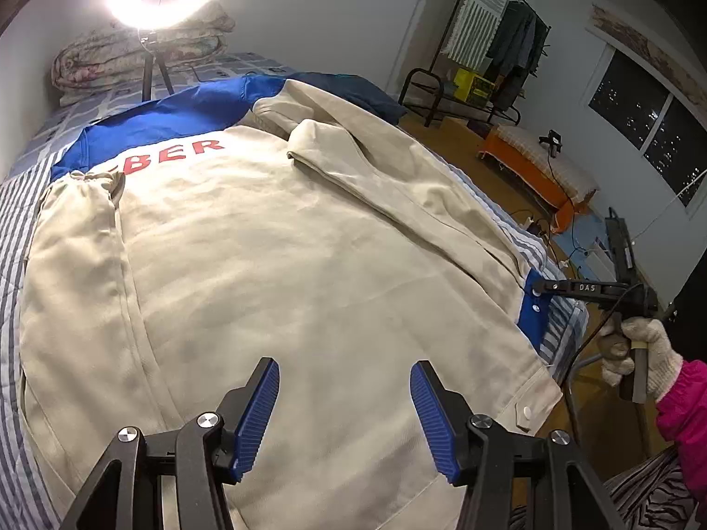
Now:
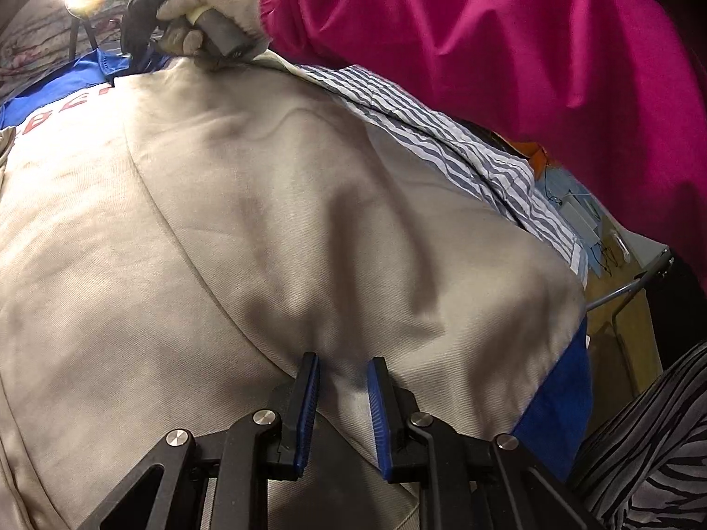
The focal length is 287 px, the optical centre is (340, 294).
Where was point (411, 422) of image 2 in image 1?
on the gripper
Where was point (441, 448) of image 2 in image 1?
on the gripper
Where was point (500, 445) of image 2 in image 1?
on the gripper
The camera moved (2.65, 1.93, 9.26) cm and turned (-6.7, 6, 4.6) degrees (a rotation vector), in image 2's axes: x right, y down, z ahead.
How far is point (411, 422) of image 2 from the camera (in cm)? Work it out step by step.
Same point in image 1: it moves with the camera, so can't triangulate
Estimated depth ≈ 7.7 cm
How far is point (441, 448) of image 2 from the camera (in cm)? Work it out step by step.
Same point in image 1: it moves with the camera, so can't triangulate
Estimated depth ≈ 6.5 cm
